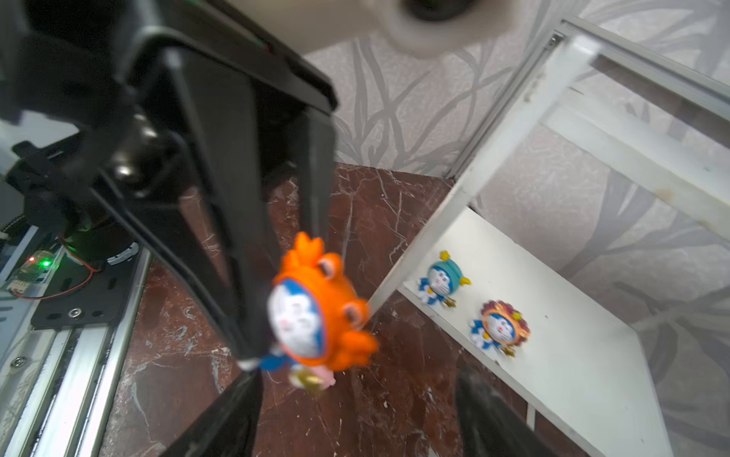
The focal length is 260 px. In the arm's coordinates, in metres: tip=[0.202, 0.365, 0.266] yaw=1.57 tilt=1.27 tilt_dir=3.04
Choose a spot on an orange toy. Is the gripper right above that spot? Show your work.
Orange toy: at (318, 313)
Where the gripper would land: (352, 377)
Error right in the picture ≈ -0.020 m
Error up in the picture ≈ 0.005 m
Picture right, in the arm's axes = (cos(yaw), sin(yaw)) = (cos(1.57), sin(1.57)) = (0.001, 1.000)
Picture up, in the arm's axes = (-sin(yaw), cos(yaw)) = (-1.000, 0.001)
Move = error right × picture right + error up × picture up = -0.020 × (0.001, 1.000) + 0.005 × (-1.000, 0.001) = (-0.005, -0.020) m
Target = tip + move = (0.202, 0.365) + (-0.005, -0.020) = (0.197, 0.345) m
Length of the move = √((-0.005)² + (-0.020)²) = 0.021 m
Lined up (within 0.02 m)? 0.021 ≥ 0.02, so no
